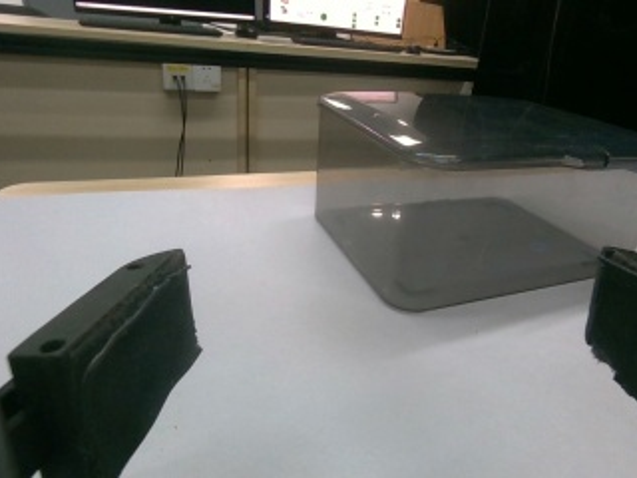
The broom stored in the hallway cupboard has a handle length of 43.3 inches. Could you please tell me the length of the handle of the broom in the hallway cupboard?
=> The broom's handle is 43.3 inches long.
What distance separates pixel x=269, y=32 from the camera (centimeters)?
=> 168.7
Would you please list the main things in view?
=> A transparent grey container, a white tabletop, black gripper fingers, monitors, a wall socket and cables.
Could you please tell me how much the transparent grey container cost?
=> Sorry, the photo can't show its price.
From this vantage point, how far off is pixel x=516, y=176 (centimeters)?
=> 24.1
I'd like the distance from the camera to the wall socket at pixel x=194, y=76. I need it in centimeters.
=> 133.8
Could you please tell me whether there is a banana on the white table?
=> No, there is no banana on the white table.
